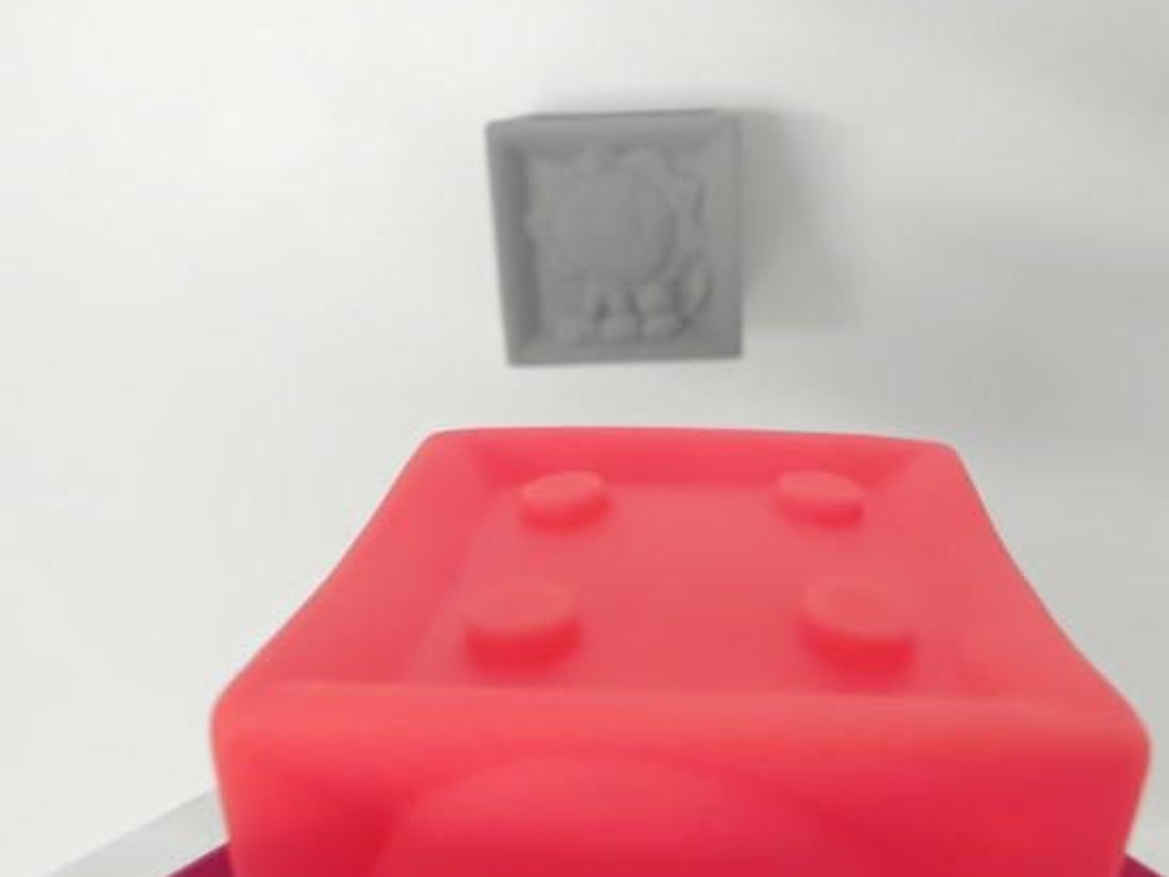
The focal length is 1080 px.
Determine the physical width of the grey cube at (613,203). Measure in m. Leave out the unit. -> 0.053
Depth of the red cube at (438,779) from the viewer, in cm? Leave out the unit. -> 6.7
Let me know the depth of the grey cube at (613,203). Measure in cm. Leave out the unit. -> 23.8
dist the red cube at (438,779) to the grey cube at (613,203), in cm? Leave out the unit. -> 18.5
